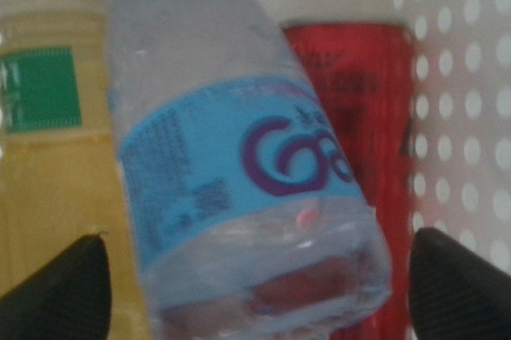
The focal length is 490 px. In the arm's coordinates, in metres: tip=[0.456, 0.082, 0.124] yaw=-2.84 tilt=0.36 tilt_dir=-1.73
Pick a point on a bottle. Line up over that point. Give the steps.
Bottle: pixel (262, 256)
Going straight down, the gripper lands at: (259, 272)
Offset right in the picture: about 0.000 m
Offset up in the picture: about 0.005 m
Picture right, in the arm's axes = (cos(yaw), sin(yaw)) = (cos(-2.84), sin(-2.84)) = (-0.955, -0.297)
Picture up, in the arm's axes = (-sin(yaw), cos(yaw)) = (0.297, -0.955)
Move = offset right * picture right + offset up * picture up = 0.000 * (-0.955, -0.297) + 0.005 * (0.297, -0.955) = (0.001, -0.005) m
Target = tip + move = (0.456, 0.082) + (0.001, -0.005) = (0.457, 0.077) m
Length of the move = sqrt(0.001^2 + (-0.005)^2) = 0.005 m
Lined up to begin with (within 0.02 m)? 0.005 < 0.02, so yes
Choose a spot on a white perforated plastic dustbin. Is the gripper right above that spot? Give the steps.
White perforated plastic dustbin: pixel (493, 3)
Going straight down, the gripper lands at: (259, 272)
Offset right in the picture: about 0.089 m
Offset up in the picture: about 0.075 m
Picture right, in the arm's axes = (cos(yaw), sin(yaw)) = (cos(-2.84), sin(-2.84)) = (-0.955, -0.297)
Picture up, in the arm's axes = (-sin(yaw), cos(yaw)) = (0.297, -0.955)
Move = offset right * picture right + offset up * picture up = 0.089 * (-0.955, -0.297) + 0.075 * (0.297, -0.955) = (-0.063, -0.098) m
Target = tip + move = (0.456, 0.082) + (-0.063, -0.098) = (0.393, -0.016) m
Length of the move = sqrt((-0.063)^2 + (-0.098)^2) = 0.117 m
Lined up (within 0.02 m)? 0.117 >= 0.02, so no
